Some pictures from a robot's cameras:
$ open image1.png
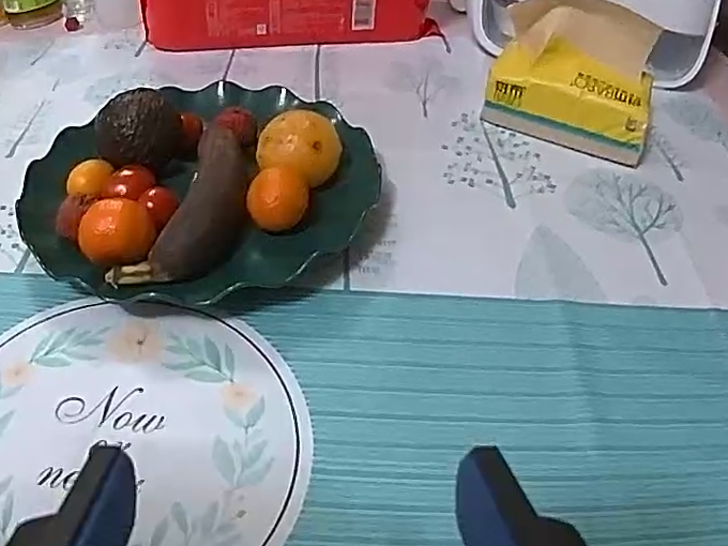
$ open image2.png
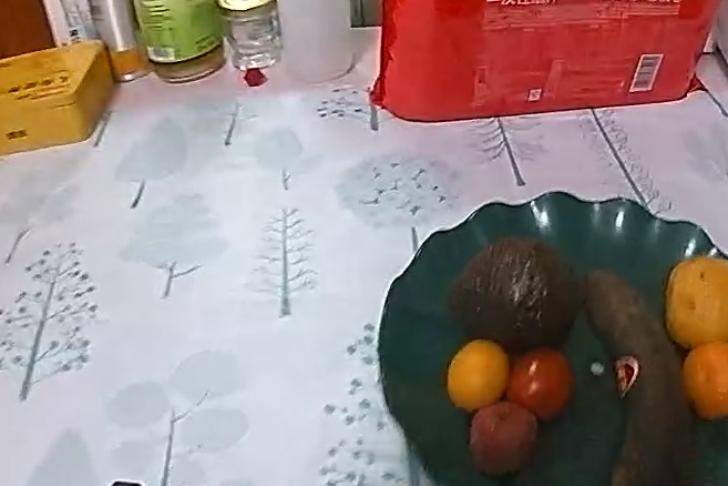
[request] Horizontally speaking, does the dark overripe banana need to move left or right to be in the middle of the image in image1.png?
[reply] right
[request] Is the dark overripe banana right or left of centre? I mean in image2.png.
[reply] right
